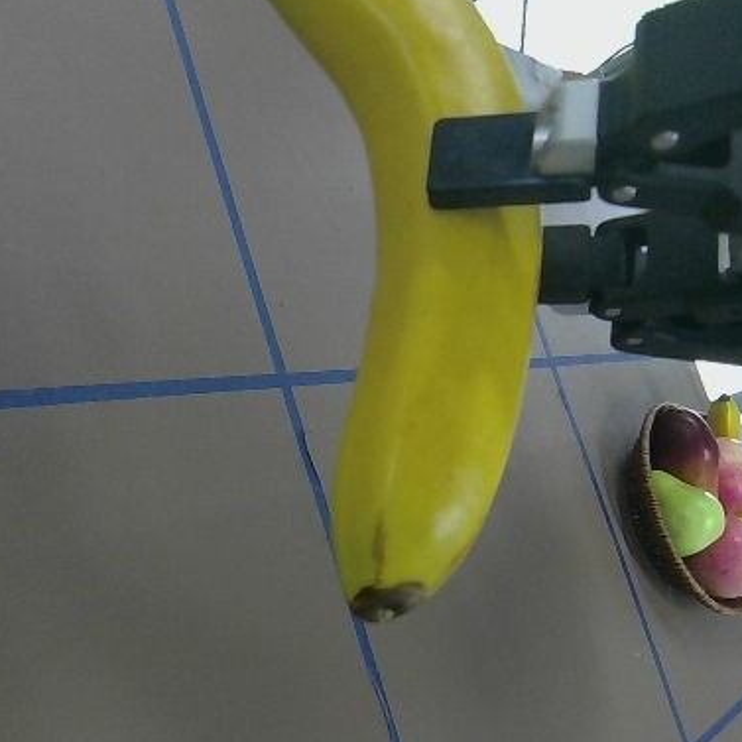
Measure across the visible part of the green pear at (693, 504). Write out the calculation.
Real size ≈ 5.4 cm
Edge pixels: (663, 516), (715, 497)
Size in the image = √((715 - 663)² + (516 - 497)²) = 55 px
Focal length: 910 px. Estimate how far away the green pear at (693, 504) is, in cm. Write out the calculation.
Depth = focal length × real size / size in the image = 910 × 5.4 / 55 = 89.3 cm
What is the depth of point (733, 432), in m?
1.014
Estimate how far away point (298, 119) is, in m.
0.739
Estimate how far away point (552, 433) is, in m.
0.870
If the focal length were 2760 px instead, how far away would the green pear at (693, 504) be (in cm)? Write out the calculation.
Depth = focal length × real size / size in the image = 2760 × 5.4 / 55 = 271.0 cm
